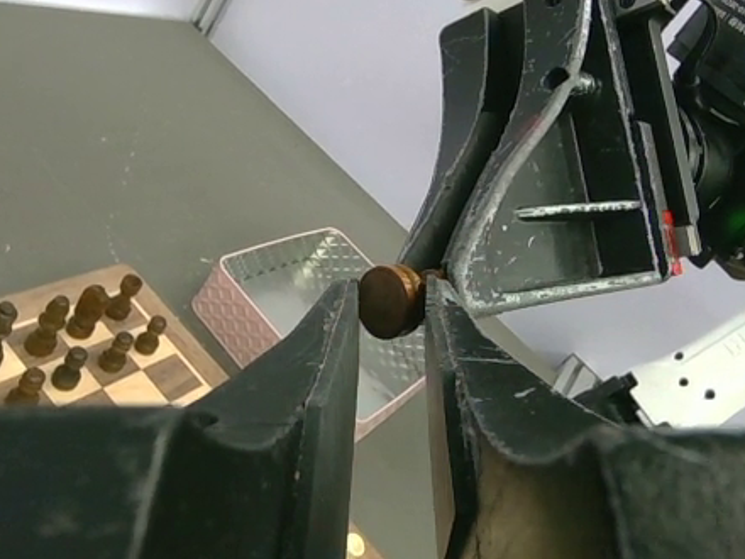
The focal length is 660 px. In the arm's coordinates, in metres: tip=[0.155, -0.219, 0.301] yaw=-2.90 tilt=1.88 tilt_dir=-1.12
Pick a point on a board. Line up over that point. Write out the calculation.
Board: at (176, 375)
Spot straight below the gripper: (390, 296)
Error right in the image ≈ -0.006 m
Error up in the image ≈ 0.213 m, after correcting for the viewing angle (in raw pixels, the point is below the landing spot)
Image right, in the arm's axes = (cos(yaw), sin(yaw)) = (cos(-2.90), sin(-2.90)) = (-0.971, -0.239)
Image up, in the arm's axes = (-sin(yaw), cos(yaw)) = (0.239, -0.971)
Move = error right × image right + error up × image up = -0.006 × (-0.971, -0.239) + 0.213 × (0.239, -0.971) = (0.057, -0.205) m
Target = tip + move = (0.155, -0.219) + (0.057, -0.205) = (0.212, -0.424) m
Length of the move = √(0.057² + (-0.205)²) = 0.213 m
Already lined up (within 0.02 m)? 0.213 ≥ 0.02, so no
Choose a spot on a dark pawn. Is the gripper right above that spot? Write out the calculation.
Dark pawn: at (66, 375)
Spot straight below the gripper: (390, 296)
Error right in the image ≈ -0.066 m
Error up in the image ≈ 0.167 m, after correcting for the viewing angle (in raw pixels, the point is below the landing spot)
Image right, in the arm's axes = (cos(yaw), sin(yaw)) = (cos(-2.90), sin(-2.90)) = (-0.971, -0.239)
Image up, in the arm's axes = (-sin(yaw), cos(yaw)) = (0.239, -0.971)
Move = error right × image right + error up × image up = -0.066 × (-0.971, -0.239) + 0.167 × (0.239, -0.971) = (0.104, -0.146) m
Target = tip + move = (0.155, -0.219) + (0.104, -0.146) = (0.259, -0.365) m
Length of the move = √(0.104² + (-0.146)²) = 0.179 m
Lined up (within 0.02 m)? 0.179 ≥ 0.02, so no
